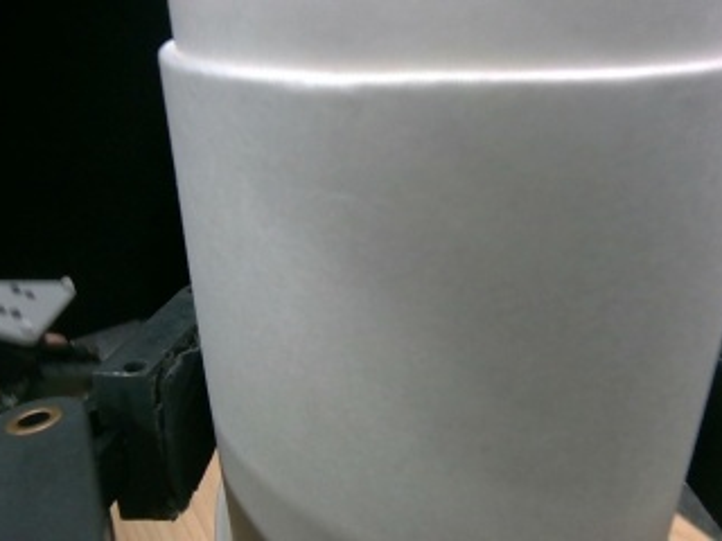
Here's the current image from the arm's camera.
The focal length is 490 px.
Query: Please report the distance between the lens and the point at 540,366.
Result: Approximately 4.7 centimetres.
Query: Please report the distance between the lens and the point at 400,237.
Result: Approximately 4.3 centimetres.
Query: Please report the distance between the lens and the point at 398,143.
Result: Approximately 4.0 centimetres.
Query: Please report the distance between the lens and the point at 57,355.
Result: Approximately 34.3 centimetres.
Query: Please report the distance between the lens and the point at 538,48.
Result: Approximately 3.7 centimetres.
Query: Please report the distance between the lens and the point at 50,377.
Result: Approximately 32.3 centimetres.
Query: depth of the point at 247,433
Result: Maybe 6.2 centimetres.
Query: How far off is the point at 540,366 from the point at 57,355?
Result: 37.4 centimetres
